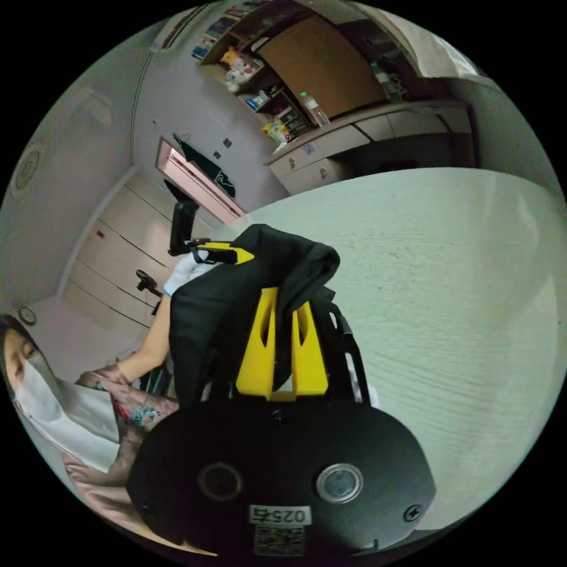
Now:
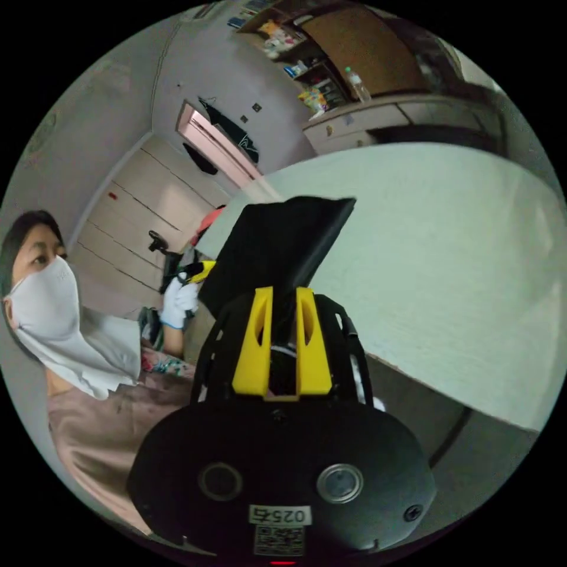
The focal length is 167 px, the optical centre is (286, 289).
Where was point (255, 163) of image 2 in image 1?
[232, 197]
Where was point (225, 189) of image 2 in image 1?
[208, 224]
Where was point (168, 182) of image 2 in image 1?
[153, 219]
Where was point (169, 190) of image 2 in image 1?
[154, 227]
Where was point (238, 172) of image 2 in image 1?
[220, 207]
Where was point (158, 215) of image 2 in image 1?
[145, 252]
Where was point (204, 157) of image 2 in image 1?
[185, 193]
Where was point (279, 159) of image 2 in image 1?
[253, 193]
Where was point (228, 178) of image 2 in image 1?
[210, 213]
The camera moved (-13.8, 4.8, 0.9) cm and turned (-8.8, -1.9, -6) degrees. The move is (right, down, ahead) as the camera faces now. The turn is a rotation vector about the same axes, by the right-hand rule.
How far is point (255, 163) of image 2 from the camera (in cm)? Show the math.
Same point in image 1: (232, 197)
Lens distortion: too large to triangulate
Depth by eye ≈ 238.4 cm
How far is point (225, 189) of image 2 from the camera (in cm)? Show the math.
Same point in image 1: (208, 224)
Lens distortion: too large to triangulate
Depth by eye ≈ 364.7 cm
